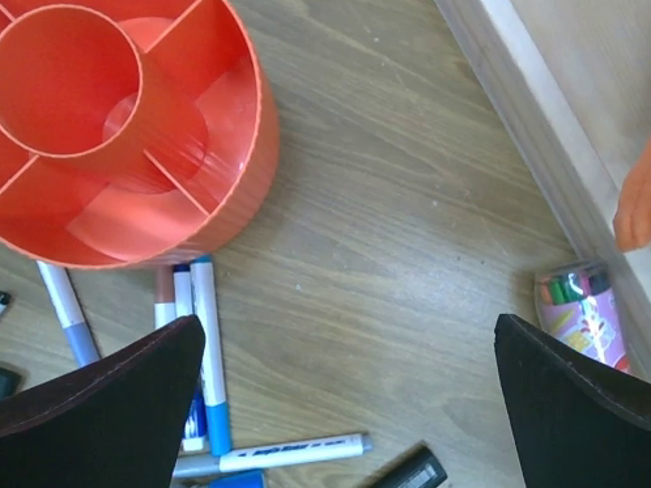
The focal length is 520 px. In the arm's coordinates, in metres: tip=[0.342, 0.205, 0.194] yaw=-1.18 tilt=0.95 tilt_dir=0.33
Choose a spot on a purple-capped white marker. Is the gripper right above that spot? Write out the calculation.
Purple-capped white marker: at (56, 280)
Where the gripper would land: (334, 314)
Error right in the image ~ -0.164 m
Error up in the image ~ 0.022 m
Image right, in the arm's axes = (cos(yaw), sin(yaw)) = (cos(-1.18), sin(-1.18)) = (0.381, -0.925)
Image up, in the arm's axes = (-sin(yaw), cos(yaw)) = (0.925, 0.381)
Move = error right * image right + error up * image up = -0.164 * (0.381, -0.925) + 0.022 * (0.925, 0.381) = (-0.042, 0.160) m
Goal = tip + move = (0.342, 0.205) + (-0.042, 0.160) = (0.300, 0.365) m
Distance to move = sqrt((-0.042)**2 + 0.160**2) = 0.165 m
Lined up (within 0.02 m)? 0.165 >= 0.02, so no
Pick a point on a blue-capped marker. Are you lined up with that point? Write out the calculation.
Blue-capped marker: at (213, 385)
Where the gripper would land: (334, 314)
Error right in the image ~ -0.072 m
Error up in the image ~ -0.042 m
Image right, in the arm's axes = (cos(yaw), sin(yaw)) = (cos(-1.18), sin(-1.18)) = (0.381, -0.925)
Image up, in the arm's axes = (-sin(yaw), cos(yaw)) = (0.925, 0.381)
Move = error right * image right + error up * image up = -0.072 * (0.381, -0.925) + (-0.042) * (0.925, 0.381) = (-0.066, 0.051) m
Goal = tip + move = (0.342, 0.205) + (-0.066, 0.051) = (0.276, 0.256) m
Distance to move = sqrt((-0.066)**2 + 0.051**2) = 0.083 m
Lined up (within 0.02 m)? 0.083 >= 0.02, so no
